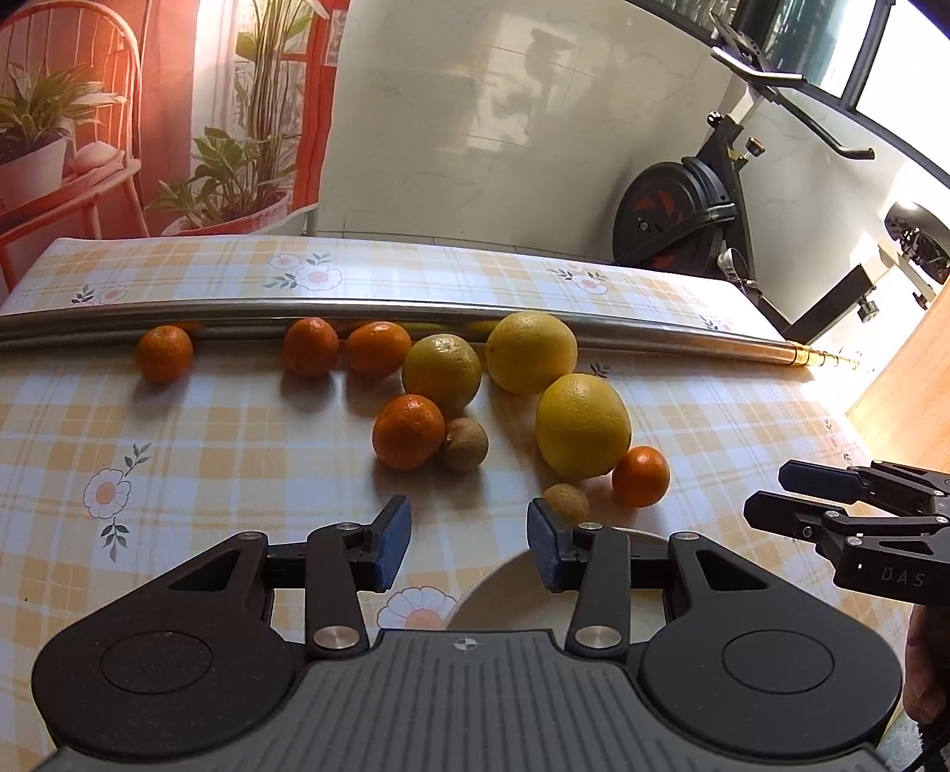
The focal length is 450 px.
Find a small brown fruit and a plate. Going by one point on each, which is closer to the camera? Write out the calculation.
Small brown fruit: at (466, 440), depth ≈ 23.3 cm
Plate: at (509, 598), depth ≈ 18.5 cm
Compare the depths: 18.5 < 23.3
Closer: plate
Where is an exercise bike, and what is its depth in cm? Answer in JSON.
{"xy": [681, 218], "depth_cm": 109.9}
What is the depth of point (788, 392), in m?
0.407
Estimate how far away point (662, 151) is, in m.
1.299
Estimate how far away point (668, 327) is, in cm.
36.4
